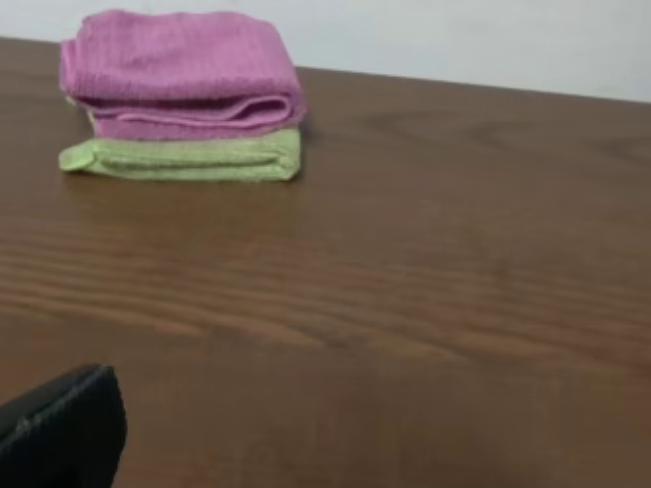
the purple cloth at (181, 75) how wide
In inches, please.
approximately 5.9 inches
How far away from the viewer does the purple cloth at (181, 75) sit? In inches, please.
approximately 17.0 inches
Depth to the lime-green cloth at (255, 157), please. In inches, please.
approximately 17.3 inches
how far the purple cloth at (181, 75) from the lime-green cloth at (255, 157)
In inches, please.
approximately 2.9 inches
